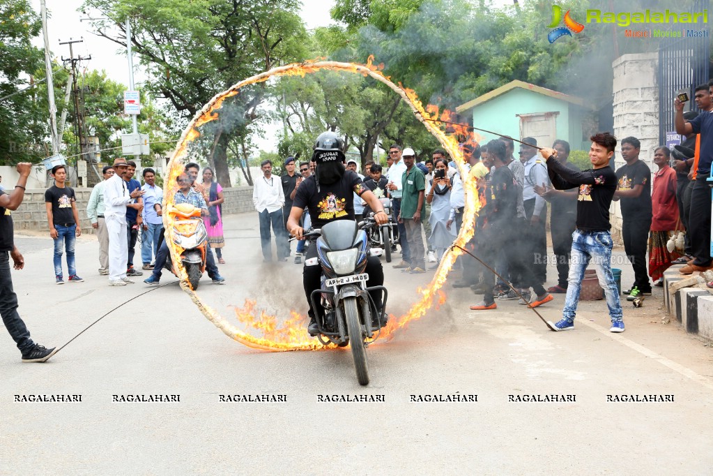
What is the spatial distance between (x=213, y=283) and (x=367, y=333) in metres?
6.92

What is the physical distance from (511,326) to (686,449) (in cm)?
366

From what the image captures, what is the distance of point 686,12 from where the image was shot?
1235 cm

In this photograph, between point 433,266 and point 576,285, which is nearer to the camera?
point 576,285

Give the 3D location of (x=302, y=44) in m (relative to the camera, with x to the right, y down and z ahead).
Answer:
(-2.27, -8.19, 29.83)

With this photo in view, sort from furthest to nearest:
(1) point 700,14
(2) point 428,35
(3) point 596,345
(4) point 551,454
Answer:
(2) point 428,35 → (1) point 700,14 → (3) point 596,345 → (4) point 551,454

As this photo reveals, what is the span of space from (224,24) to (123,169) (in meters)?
19.5

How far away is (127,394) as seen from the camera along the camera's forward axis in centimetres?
557

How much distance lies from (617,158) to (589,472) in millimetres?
12263

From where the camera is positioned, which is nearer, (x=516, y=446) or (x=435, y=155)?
(x=516, y=446)

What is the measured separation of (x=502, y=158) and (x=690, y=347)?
3340 mm

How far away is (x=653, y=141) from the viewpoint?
44.9 ft

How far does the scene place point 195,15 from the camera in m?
29.2

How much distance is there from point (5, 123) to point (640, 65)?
26534 millimetres

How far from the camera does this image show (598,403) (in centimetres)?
488

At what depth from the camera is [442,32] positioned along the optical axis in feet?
62.8

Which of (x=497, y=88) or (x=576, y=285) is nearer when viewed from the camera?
(x=576, y=285)

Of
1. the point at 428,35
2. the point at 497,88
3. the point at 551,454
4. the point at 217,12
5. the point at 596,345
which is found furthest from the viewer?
the point at 217,12

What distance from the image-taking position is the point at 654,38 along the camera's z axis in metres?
14.6

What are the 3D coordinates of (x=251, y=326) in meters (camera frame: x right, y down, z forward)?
(-1.24, 1.05, 8.30)

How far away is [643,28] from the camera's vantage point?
14727mm

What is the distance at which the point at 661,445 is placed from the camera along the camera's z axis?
13.4 feet

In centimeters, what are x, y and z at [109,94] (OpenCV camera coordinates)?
(-1667, -965, 4744)
